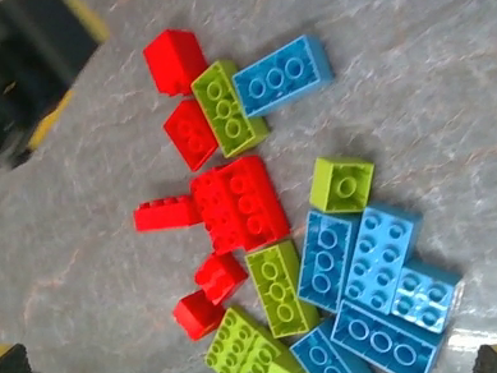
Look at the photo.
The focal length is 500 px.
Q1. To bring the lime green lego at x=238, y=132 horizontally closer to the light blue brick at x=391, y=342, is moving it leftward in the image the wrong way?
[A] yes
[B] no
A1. A

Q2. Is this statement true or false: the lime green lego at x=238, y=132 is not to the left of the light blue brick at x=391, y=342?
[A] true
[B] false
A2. B

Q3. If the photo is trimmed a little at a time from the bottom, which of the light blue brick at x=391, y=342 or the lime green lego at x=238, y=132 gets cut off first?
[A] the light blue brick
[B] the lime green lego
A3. A

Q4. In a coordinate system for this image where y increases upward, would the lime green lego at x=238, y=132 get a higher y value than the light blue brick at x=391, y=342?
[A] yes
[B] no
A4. A

